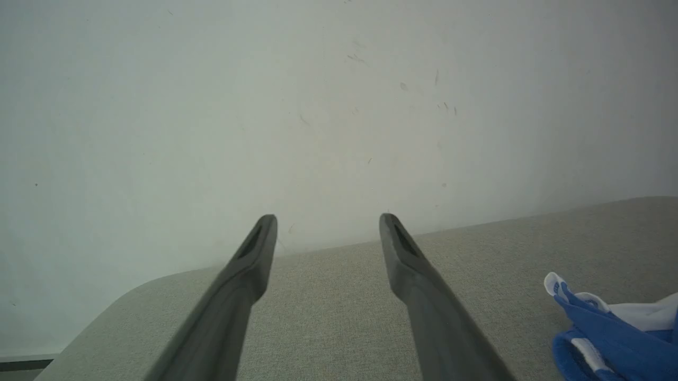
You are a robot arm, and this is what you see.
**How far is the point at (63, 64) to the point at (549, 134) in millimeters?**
947 mm

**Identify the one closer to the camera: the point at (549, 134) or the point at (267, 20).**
The point at (267, 20)

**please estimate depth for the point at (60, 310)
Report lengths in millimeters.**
615 mm

